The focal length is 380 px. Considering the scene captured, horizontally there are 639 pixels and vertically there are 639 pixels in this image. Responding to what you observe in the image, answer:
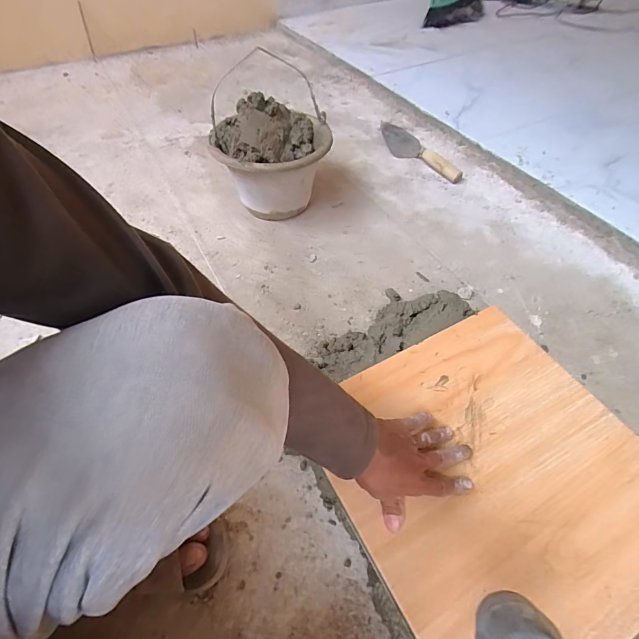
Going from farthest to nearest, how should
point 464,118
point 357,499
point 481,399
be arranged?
point 464,118, point 481,399, point 357,499

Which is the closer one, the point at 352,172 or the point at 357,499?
the point at 357,499

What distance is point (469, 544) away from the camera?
440mm

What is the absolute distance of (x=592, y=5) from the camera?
1.67m

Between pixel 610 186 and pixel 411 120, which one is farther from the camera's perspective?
pixel 411 120

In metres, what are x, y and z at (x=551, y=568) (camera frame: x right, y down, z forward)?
(0.260, 0.280, 0.426)

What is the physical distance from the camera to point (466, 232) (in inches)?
33.09

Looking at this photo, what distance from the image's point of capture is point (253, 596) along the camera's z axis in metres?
0.44

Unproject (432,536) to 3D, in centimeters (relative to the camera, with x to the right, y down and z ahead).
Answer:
(13.3, 25.5, 44.6)

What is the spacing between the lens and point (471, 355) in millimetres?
600

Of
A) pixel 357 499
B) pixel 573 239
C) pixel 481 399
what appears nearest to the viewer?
pixel 357 499

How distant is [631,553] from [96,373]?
1.916 ft

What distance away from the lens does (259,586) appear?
1.458ft

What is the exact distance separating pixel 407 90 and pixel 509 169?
1.578ft

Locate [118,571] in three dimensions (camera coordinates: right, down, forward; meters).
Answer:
(-0.096, 0.120, 0.181)

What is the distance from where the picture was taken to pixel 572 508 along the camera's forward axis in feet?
1.52

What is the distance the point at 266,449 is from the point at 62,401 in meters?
0.10

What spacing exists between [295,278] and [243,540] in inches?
18.10

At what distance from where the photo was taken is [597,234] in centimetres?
81.6

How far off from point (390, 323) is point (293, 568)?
1.223 ft

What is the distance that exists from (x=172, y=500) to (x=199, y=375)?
0.06 metres

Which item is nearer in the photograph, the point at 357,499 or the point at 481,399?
the point at 357,499

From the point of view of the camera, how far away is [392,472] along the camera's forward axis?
40.6 cm
